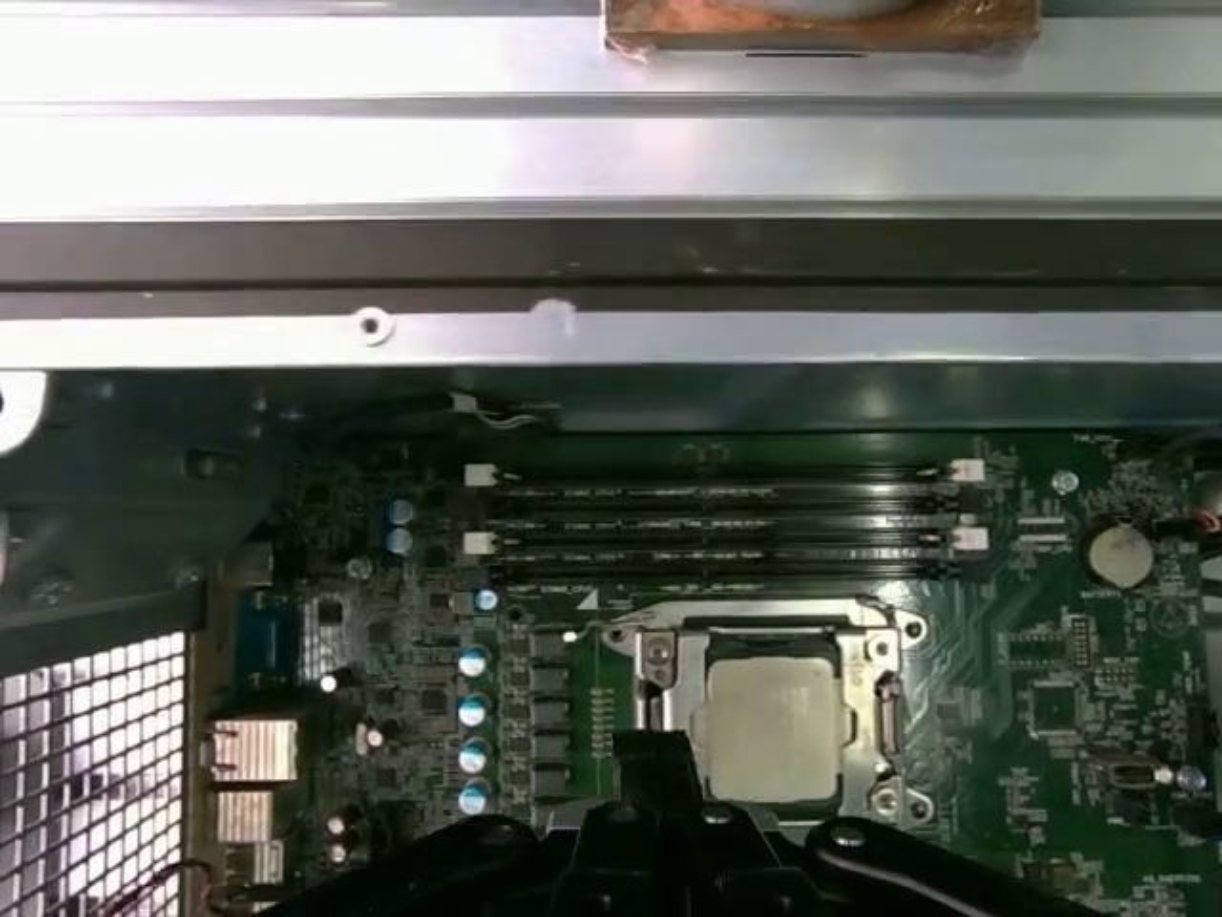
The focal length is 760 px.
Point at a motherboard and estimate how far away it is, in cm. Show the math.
Pixel: (936, 635)
Edges: (243, 671), (1209, 674)
Size in pixels = √((1209 - 243)² + (674 - 671)²) = 966 px
True size ≈ 30.4 cm
Distance = focal length × true size / size in pixels = 760 × 30.4 / 966 = 23.9 cm
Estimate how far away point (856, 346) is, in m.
0.095
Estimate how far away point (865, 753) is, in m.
0.230
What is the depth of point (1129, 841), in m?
0.236
